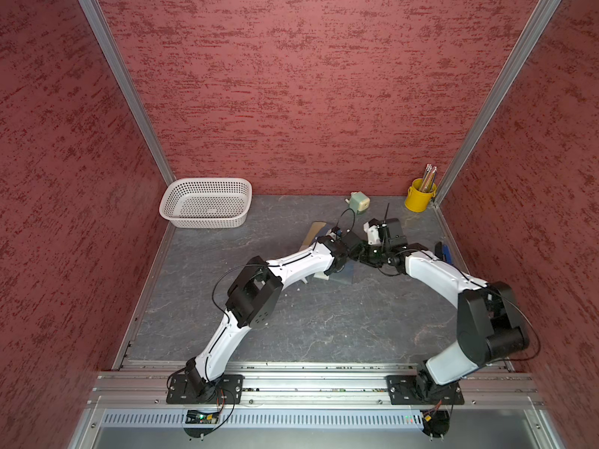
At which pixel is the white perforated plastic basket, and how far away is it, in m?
(220, 201), 1.211 m
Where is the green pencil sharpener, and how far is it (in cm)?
(358, 202), 112.6 cm
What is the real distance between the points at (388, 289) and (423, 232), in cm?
31.7
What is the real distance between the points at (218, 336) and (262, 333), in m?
0.28
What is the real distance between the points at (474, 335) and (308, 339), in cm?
49.6
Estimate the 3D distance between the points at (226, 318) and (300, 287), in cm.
40.0
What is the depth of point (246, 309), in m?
0.56
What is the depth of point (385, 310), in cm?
90.4
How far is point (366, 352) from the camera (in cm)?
82.4
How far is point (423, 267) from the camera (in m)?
0.60
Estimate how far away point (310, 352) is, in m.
0.82
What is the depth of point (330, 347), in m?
0.83
